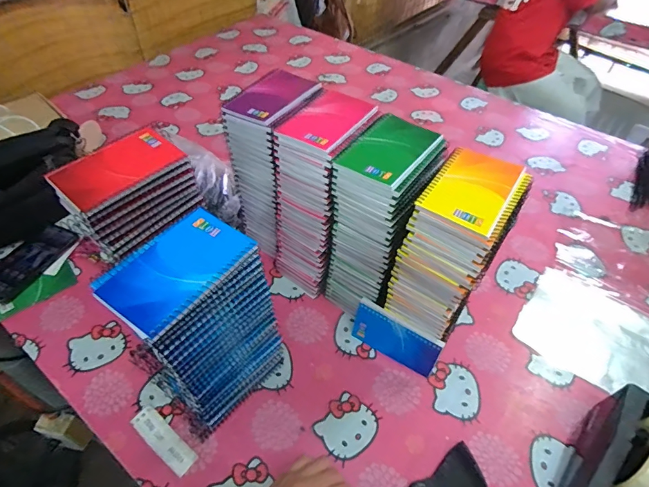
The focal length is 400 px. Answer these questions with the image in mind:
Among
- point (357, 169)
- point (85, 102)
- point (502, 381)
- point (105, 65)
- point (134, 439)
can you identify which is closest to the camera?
point (357, 169)

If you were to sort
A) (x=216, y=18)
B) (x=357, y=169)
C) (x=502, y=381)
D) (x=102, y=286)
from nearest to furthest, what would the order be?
(x=102, y=286), (x=357, y=169), (x=502, y=381), (x=216, y=18)

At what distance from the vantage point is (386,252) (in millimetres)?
520

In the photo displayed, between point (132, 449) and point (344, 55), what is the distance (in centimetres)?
122.6

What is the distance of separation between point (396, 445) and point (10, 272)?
682 millimetres

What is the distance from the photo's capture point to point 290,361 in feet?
2.005

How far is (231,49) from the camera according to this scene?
4.218 feet

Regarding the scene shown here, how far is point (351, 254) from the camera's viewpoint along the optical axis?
0.573 metres

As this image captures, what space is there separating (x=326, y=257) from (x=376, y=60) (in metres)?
0.924

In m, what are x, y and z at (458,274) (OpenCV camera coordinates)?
(0.152, 0.035, 0.454)

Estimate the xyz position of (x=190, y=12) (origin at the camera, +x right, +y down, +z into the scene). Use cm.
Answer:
(-46.5, -80.4, 139.7)

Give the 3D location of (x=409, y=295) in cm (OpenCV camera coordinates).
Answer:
(11.4, 6.9, 53.3)

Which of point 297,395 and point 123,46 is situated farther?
point 123,46

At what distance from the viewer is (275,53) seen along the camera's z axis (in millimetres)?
1309

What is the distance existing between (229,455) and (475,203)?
0.440 metres

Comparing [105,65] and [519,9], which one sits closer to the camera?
[105,65]

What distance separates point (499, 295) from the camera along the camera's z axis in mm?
689

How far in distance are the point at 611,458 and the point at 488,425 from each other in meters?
0.142

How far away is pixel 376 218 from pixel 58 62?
1177mm

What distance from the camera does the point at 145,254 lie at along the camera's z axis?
386 mm

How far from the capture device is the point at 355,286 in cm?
60.9

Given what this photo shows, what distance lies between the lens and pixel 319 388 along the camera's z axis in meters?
0.583

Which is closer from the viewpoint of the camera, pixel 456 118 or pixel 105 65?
pixel 456 118
